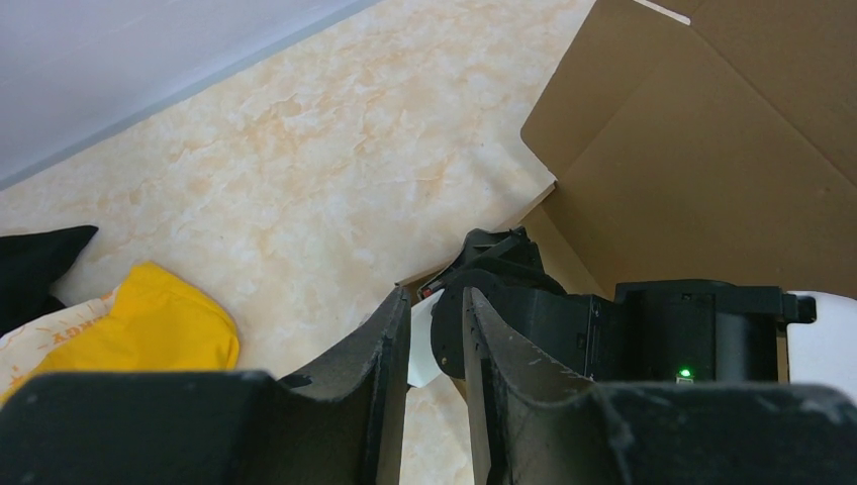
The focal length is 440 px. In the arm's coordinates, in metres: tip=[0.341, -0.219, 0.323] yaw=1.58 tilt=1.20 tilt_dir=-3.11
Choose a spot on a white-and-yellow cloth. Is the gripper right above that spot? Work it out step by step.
White-and-yellow cloth: at (152, 327)
Spot straight below the gripper: (443, 331)
Offset right in the image ≈ -0.293 m
Offset up in the image ≈ 0.028 m
Image right, in the arm's axes = (cos(yaw), sin(yaw)) = (cos(1.58), sin(1.58)) = (-0.009, 1.000)
Image up, in the arm's axes = (-sin(yaw), cos(yaw)) = (-1.000, -0.009)
Move = offset right × image right + offset up × image up = -0.293 × (-0.009, 1.000) + 0.028 × (-1.000, -0.009) = (-0.025, -0.293) m
New position = tip + move = (0.341, -0.219) + (-0.025, -0.293) = (0.316, -0.512) m
Distance to move = √((-0.025)² + (-0.293)²) = 0.294 m
Lined up (within 0.02 m)? 0.294 ≥ 0.02, so no
